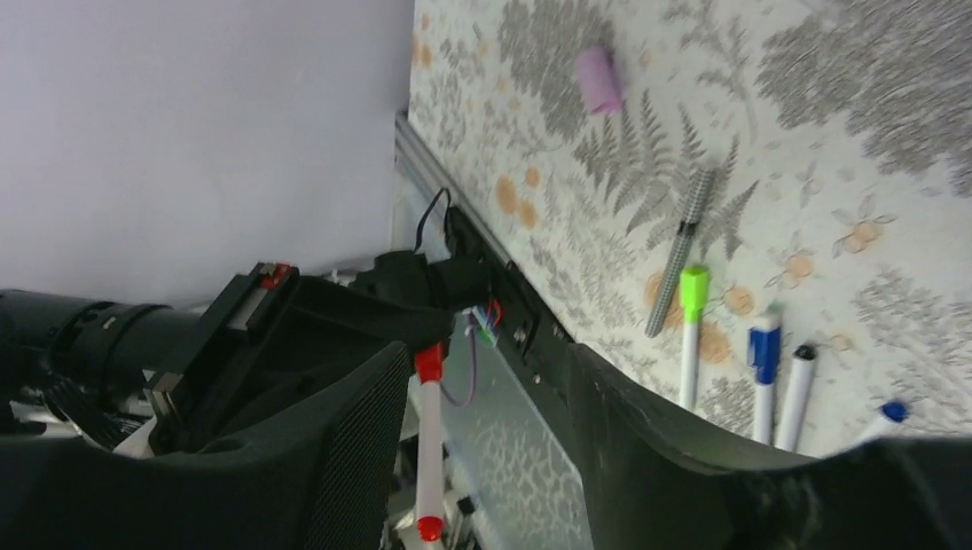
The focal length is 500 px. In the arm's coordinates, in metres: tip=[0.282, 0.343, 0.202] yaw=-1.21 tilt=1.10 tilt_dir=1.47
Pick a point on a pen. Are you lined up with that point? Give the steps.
Pen: pixel (763, 332)
Where the gripper would land if it went straight down: (844, 227)
Error right in the picture ~ -0.018 m
Error up in the picture ~ -0.066 m
Picture right, in the arm's axes = (cos(yaw), sin(yaw)) = (cos(-1.21), sin(-1.21)) = (0.353, -0.936)
Picture up, in the arm's axes = (-sin(yaw), cos(yaw)) = (0.936, 0.353)
Move = error right * picture right + error up * picture up = -0.018 * (0.353, -0.936) + (-0.066) * (0.936, 0.353) = (-0.068, -0.006) m
New position = tip + move = (0.282, 0.343) + (-0.068, -0.006) = (0.214, 0.337) m
Length of the move = sqrt((-0.068)**2 + (-0.006)**2) = 0.068 m
Lined up (within 0.02 m)? 0.068 >= 0.02, so no
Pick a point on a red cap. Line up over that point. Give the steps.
Red cap: pixel (430, 524)
Where the gripper would land if it went straight down: (844, 227)
Error right in the picture ~ -0.003 m
Error up in the picture ~ -0.071 m
Picture right, in the arm's axes = (cos(yaw), sin(yaw)) = (cos(-1.21), sin(-1.21)) = (0.353, -0.936)
Picture up, in the arm's axes = (-sin(yaw), cos(yaw)) = (0.936, 0.353)
Move = error right * picture right + error up * picture up = -0.003 * (0.353, -0.936) + (-0.071) * (0.936, 0.353) = (-0.068, -0.022) m
New position = tip + move = (0.282, 0.343) + (-0.068, -0.022) = (0.214, 0.321) m
Length of the move = sqrt((-0.068)**2 + (-0.022)**2) = 0.071 m
Already lined up (within 0.02 m)? 0.071 >= 0.02, so no
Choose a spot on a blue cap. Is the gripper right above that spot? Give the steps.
Blue cap: pixel (892, 409)
Where the gripper would land if it went straight down: (844, 227)
Error right in the picture ~ 0.045 m
Error up in the picture ~ -0.077 m
Picture right, in the arm's axes = (cos(yaw), sin(yaw)) = (cos(-1.21), sin(-1.21)) = (0.353, -0.936)
Picture up, in the arm's axes = (-sin(yaw), cos(yaw)) = (0.936, 0.353)
Move = error right * picture right + error up * picture up = 0.045 * (0.353, -0.936) + (-0.077) * (0.936, 0.353) = (-0.056, -0.069) m
New position = tip + move = (0.282, 0.343) + (-0.056, -0.069) = (0.226, 0.274) m
Length of the move = sqrt((-0.056)**2 + (-0.069)**2) = 0.089 m
Lined up (within 0.02 m)? 0.089 >= 0.02, so no
